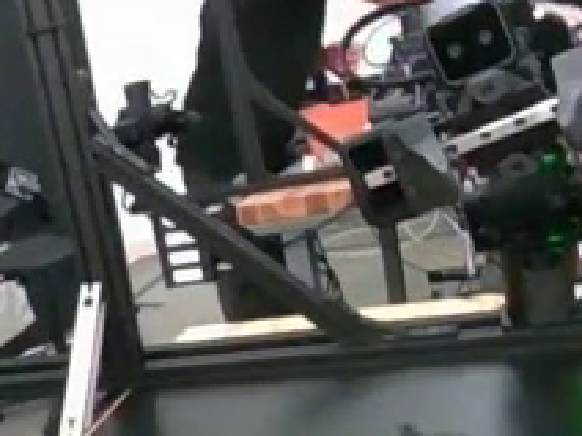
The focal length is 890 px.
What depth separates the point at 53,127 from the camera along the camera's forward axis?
2.615 ft

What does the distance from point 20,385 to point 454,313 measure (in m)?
0.416

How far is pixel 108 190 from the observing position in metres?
0.817

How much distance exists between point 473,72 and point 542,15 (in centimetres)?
8.7

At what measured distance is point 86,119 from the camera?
2.623 ft

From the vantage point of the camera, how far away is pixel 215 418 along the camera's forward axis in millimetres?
721

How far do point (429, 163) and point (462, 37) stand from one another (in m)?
0.084

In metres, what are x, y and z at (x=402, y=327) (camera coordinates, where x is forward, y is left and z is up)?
(0.823, -0.092, -0.097)

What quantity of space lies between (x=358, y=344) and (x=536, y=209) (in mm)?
175

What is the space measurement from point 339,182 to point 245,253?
1.144 m

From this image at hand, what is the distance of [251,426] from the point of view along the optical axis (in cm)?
69.0

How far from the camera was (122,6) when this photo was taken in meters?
3.615

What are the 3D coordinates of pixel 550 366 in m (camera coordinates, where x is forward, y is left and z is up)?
(0.723, -0.187, -0.112)

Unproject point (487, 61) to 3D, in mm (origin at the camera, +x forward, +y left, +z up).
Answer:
(607, -114, 94)

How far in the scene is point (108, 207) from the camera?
0.815 metres

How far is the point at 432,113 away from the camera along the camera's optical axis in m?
0.611

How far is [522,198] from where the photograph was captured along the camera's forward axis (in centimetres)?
72.3
